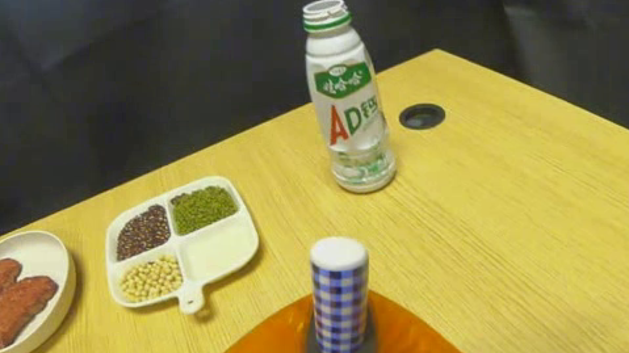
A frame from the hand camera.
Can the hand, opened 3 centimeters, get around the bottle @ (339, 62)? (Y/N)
N
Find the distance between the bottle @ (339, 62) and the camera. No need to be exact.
32 centimeters
